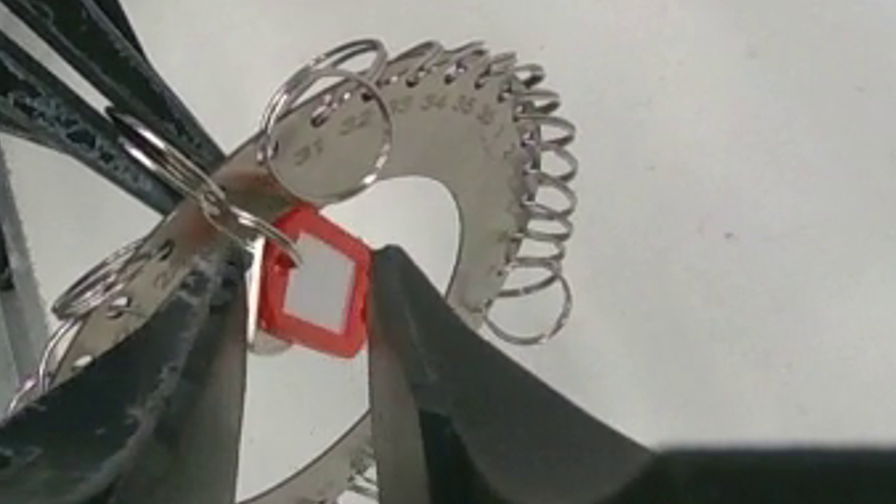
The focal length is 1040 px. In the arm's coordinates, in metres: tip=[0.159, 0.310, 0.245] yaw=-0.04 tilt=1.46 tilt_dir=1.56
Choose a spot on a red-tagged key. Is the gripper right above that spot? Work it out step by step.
Red-tagged key: pixel (316, 298)
Spot straight below the gripper: (354, 345)
Offset right in the picture ≈ -0.004 m
Offset up in the picture ≈ 0.007 m
Picture right, in the arm's axes = (cos(yaw), sin(yaw)) = (cos(-0.04), sin(-0.04)) = (0.999, -0.040)
Picture up, in the arm's axes = (-sin(yaw), cos(yaw)) = (0.040, 0.999)
Move = offset right × picture right + offset up × picture up = -0.004 × (0.999, -0.040) + 0.007 × (0.040, 0.999) = (-0.004, 0.007) m
New position = tip + move = (0.159, 0.310) + (-0.004, 0.007) = (0.155, 0.317) m
Distance to move = √((-0.004)² + 0.007²) = 0.008 m
Lined up (within 0.02 m)? 0.008 < 0.02, so yes
